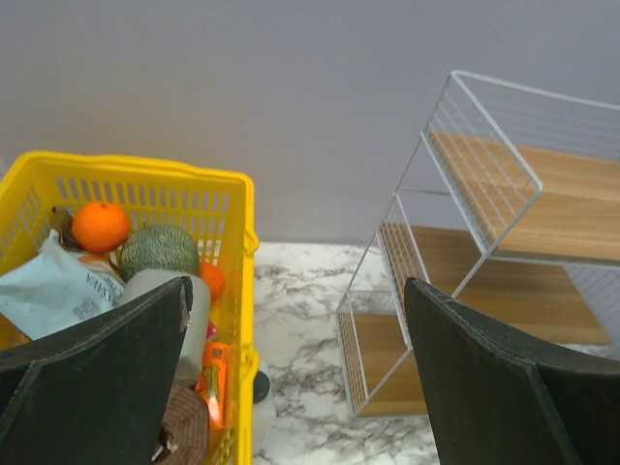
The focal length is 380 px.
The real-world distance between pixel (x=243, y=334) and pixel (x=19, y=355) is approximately 0.349 m.
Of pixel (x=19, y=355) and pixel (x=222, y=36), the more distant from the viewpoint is pixel (x=222, y=36).
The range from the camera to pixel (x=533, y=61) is 0.596 m.
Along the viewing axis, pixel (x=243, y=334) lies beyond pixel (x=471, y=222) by 0.059 m.
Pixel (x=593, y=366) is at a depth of 0.061 m.
